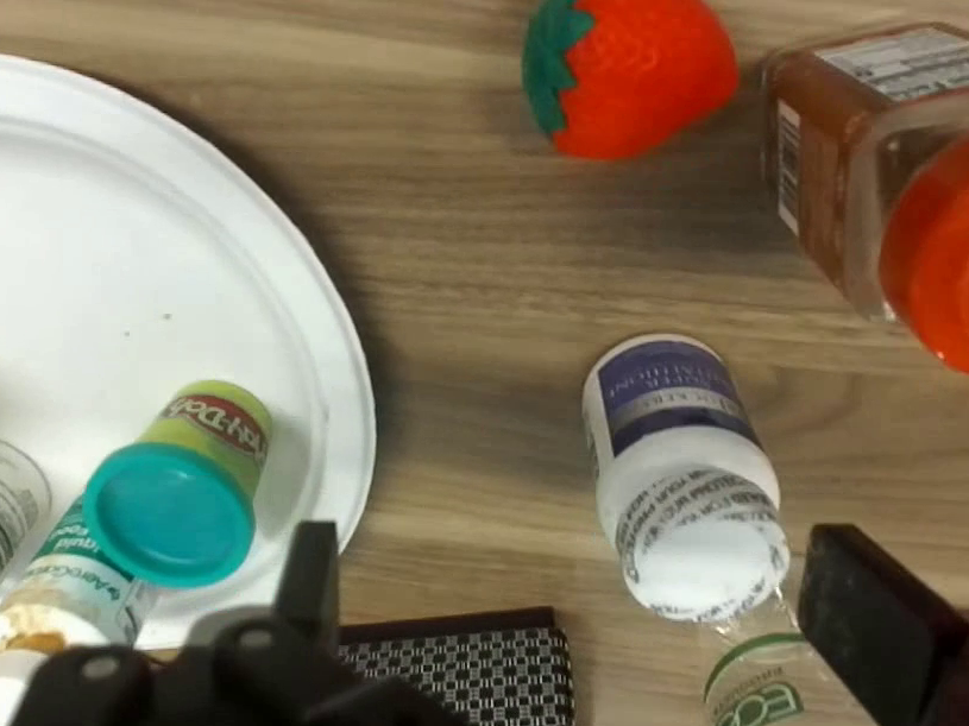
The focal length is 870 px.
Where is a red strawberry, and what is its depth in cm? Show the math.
Pixel: (649, 79)
Edges: (522, 80), (737, 80)
Size in the image = 737 − 522 = 215 px
Actual size ≈ 5.0 cm
Depth = focal length × actual size / size in the image = 870 × 5.0 / 215 = 20.2 cm
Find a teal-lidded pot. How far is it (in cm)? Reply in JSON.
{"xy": [169, 510], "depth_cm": 25.9}
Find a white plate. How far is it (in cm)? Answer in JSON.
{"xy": [0, 227], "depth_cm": 27.0}
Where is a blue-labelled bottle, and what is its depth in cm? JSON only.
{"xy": [669, 404], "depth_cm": 23.6}
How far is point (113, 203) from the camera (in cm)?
26.1
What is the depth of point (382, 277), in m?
0.269
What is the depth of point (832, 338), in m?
0.268
